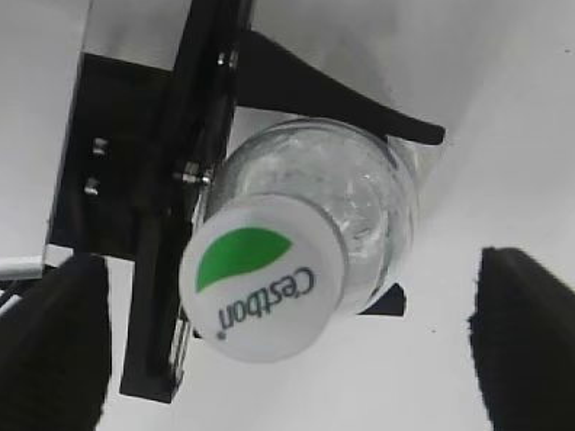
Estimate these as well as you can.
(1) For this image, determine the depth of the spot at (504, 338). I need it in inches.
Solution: 4.2
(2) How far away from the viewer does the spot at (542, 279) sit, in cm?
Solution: 10.5
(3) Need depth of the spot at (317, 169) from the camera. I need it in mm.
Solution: 189
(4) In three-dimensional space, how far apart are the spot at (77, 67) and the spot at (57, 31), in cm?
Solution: 0.9
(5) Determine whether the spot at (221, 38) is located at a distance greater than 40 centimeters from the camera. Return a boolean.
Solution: false
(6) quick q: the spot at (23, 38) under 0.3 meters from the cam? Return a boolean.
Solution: true
